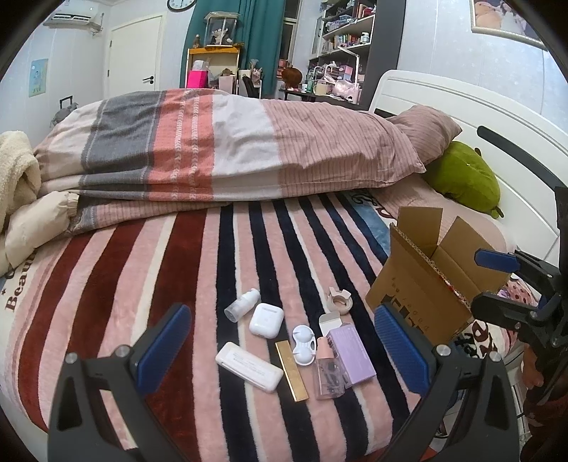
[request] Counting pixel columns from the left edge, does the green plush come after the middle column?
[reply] yes
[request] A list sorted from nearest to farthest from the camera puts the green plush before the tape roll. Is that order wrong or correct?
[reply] wrong
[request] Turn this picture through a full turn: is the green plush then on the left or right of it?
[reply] right
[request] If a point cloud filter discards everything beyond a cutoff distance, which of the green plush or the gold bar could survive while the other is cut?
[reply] the gold bar
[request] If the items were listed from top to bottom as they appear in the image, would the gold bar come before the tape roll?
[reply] no
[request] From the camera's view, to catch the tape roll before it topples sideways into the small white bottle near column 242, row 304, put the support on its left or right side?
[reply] left
